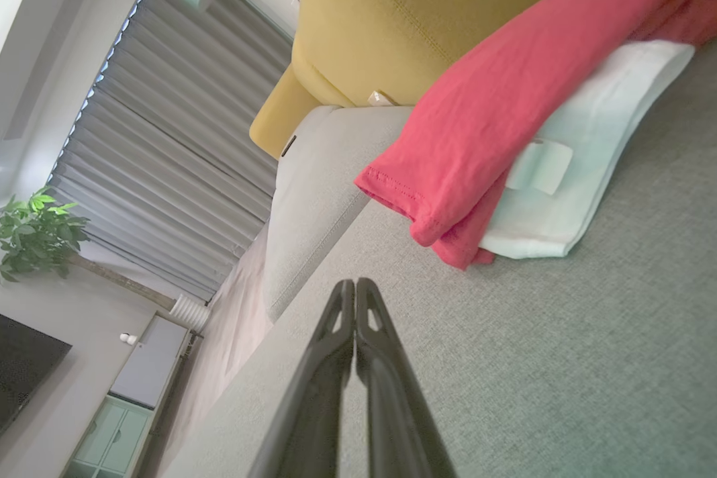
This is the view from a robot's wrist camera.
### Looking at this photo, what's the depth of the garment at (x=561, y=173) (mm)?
approximately 168 mm

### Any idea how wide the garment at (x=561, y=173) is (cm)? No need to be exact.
approximately 4 cm

